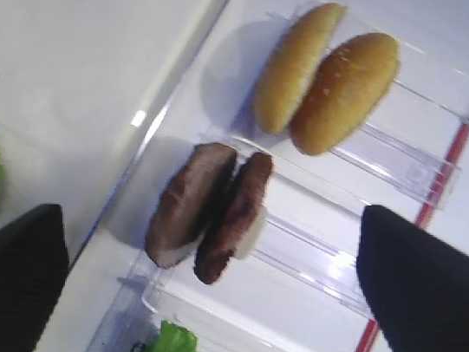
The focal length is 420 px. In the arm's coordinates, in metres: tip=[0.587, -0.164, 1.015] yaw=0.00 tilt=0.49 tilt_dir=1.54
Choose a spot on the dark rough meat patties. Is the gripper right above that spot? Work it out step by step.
Dark rough meat patties: pixel (209, 215)
Where the gripper would land: (208, 205)
Offset right in the picture ≈ 0.000 m
Offset up in the picture ≈ -0.007 m
Picture right, in the arm's axes = (cos(yaw), sin(yaw)) = (cos(0.00), sin(0.00)) = (1.000, 0.000)
Picture up, in the arm's axes = (-sin(yaw), cos(yaw)) = (0.000, 1.000)
Move = offset right × picture right + offset up × picture up = 0.000 × (1.000, 0.000) + (-0.007) × (0.000, 1.000) = (0.000, -0.007) m
Target = tip + move = (0.587, -0.164) + (0.000, -0.007) = (0.587, -0.171) m
Length of the move = √(0.000² + (-0.007)²) = 0.007 m
Lined up (within 0.02 m)? 0.007 < 0.02, so yes
